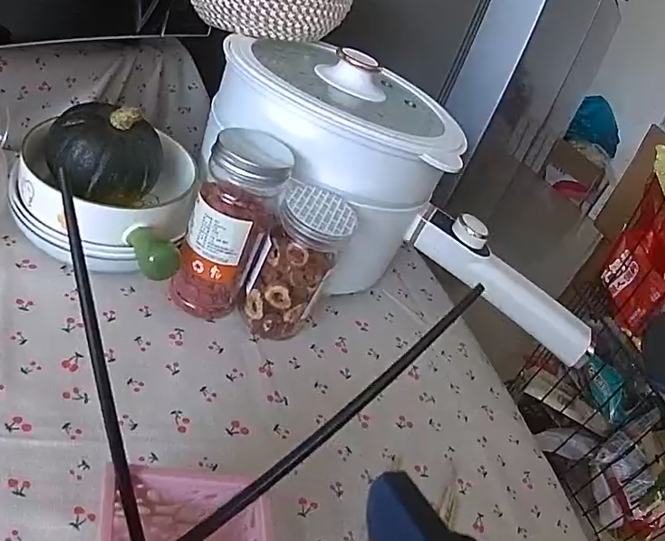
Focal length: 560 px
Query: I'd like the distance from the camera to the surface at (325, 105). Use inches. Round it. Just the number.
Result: 16
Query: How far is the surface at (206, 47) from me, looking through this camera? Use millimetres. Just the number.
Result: 719
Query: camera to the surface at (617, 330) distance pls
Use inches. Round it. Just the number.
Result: 22
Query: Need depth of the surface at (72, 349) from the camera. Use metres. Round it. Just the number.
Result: 0.36
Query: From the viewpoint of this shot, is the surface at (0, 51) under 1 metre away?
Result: Yes
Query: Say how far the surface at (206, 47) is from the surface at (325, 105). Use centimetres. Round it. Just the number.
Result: 39
